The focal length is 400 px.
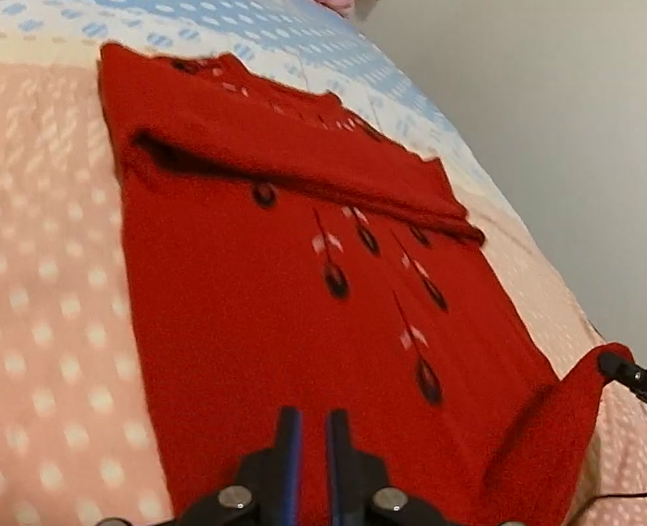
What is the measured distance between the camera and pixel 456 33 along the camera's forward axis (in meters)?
1.898

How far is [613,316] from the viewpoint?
122.2 centimetres

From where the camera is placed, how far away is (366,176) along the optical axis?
37.3 cm

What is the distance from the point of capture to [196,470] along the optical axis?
5.26 inches

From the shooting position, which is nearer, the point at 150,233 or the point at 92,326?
the point at 92,326

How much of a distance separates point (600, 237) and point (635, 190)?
247 mm

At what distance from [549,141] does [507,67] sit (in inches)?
18.28

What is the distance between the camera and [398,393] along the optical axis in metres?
0.220

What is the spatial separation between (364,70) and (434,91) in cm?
146.9

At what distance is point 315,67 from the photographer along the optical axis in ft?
1.809

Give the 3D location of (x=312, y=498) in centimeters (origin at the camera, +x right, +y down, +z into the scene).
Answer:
(-0.4, 10.0, 15.0)

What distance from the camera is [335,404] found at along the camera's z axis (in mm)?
191

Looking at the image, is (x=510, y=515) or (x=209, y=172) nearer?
(x=510, y=515)

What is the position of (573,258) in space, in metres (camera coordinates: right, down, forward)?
(0.995, -0.049, 1.382)

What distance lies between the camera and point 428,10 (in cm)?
183.9

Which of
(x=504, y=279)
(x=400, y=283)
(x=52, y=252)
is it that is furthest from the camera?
(x=504, y=279)

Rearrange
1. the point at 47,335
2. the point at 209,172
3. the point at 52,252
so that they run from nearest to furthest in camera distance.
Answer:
the point at 47,335
the point at 52,252
the point at 209,172

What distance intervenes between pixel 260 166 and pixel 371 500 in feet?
0.792

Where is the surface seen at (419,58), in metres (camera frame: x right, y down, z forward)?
(0.558, -1.211, 2.091)

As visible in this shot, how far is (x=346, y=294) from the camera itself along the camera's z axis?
0.823ft

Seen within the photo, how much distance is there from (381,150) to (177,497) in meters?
0.422

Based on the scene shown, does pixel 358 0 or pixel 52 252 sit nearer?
pixel 52 252

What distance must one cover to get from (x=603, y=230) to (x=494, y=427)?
143.7 centimetres
